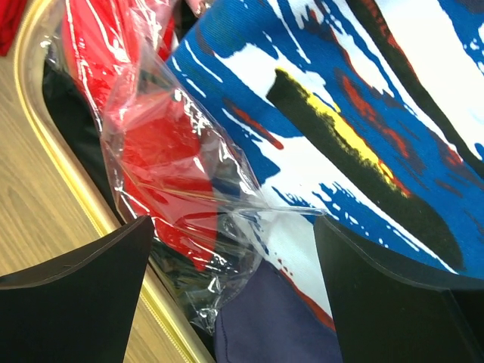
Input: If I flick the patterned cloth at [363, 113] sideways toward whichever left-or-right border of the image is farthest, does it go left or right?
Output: left
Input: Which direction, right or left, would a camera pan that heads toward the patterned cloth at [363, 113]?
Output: right
